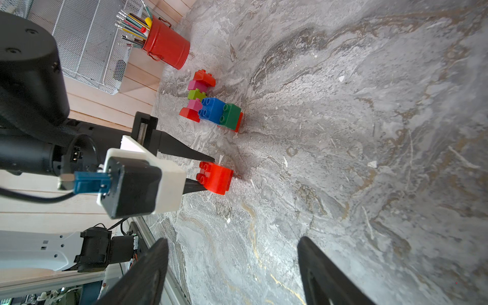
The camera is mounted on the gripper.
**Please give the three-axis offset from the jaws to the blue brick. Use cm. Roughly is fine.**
left: 4 / up: 2 / forward: 18

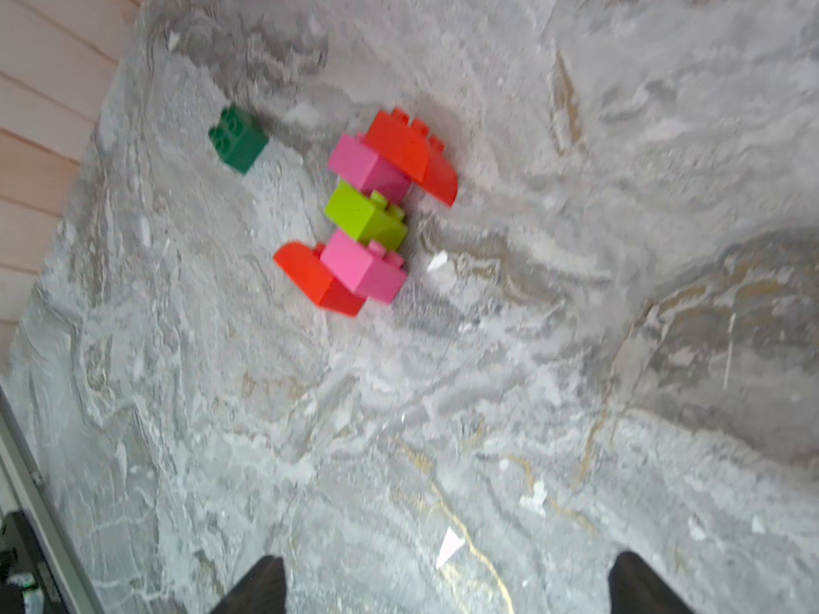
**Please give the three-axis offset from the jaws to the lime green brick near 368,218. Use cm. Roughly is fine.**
left: 4 / up: 3 / forward: 16

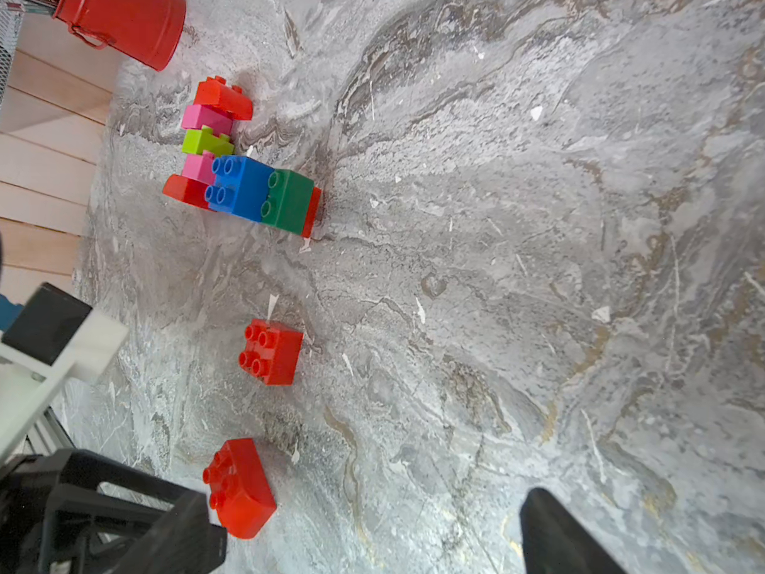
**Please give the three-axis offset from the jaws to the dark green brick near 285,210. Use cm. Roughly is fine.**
left: 5 / up: 1 / forward: 18

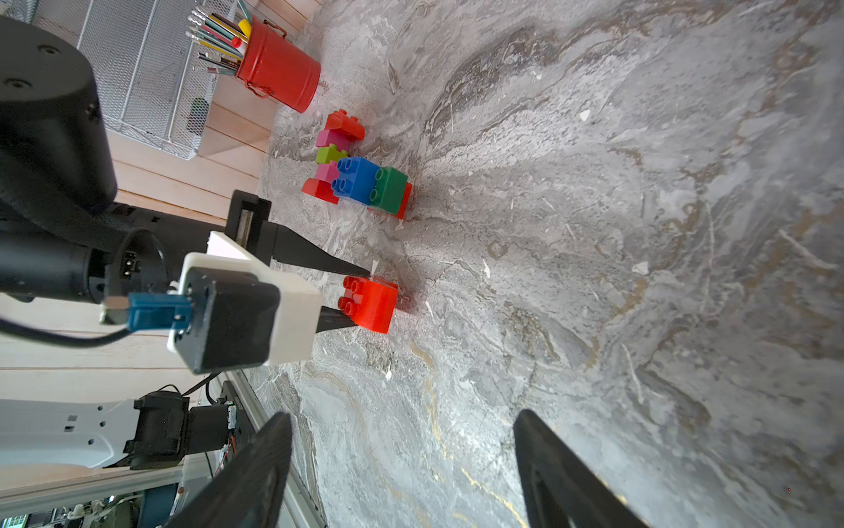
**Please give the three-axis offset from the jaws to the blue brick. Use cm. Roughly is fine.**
left: 4 / up: 3 / forward: 18

